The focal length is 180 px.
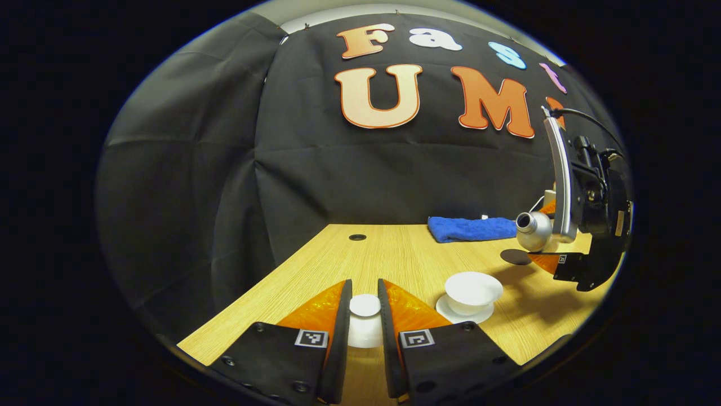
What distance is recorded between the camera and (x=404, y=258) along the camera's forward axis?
1.384 ft

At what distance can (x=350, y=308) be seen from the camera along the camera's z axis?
9.9 cm

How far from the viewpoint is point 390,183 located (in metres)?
0.620

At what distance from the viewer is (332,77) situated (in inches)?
20.83

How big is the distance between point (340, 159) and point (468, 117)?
50.3cm

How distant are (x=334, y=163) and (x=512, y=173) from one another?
2.275 ft

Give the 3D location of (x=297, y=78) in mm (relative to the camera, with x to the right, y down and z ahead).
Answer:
(-262, -607, 527)

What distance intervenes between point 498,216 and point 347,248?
60.3cm

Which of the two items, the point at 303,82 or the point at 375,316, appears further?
the point at 303,82

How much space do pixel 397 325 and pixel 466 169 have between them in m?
0.634

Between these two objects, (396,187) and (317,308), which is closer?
(317,308)

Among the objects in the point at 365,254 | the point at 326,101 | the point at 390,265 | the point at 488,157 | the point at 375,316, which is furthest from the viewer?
the point at 326,101

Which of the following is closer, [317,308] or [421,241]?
[317,308]

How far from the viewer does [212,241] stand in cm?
39.2

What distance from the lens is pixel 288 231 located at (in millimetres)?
679

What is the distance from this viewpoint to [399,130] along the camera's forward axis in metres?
0.556

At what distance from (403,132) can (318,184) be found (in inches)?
14.65

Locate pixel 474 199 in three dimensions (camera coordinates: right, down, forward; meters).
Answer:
(0.421, -0.037, 0.578)

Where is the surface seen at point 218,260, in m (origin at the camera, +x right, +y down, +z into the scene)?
(-0.439, 0.183, 0.406)

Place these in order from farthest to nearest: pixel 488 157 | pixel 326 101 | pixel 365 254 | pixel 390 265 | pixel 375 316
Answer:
pixel 326 101 > pixel 488 157 > pixel 365 254 > pixel 390 265 > pixel 375 316

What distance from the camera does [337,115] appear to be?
576 mm

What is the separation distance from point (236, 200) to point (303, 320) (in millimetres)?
573

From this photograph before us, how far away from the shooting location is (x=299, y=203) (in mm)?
662
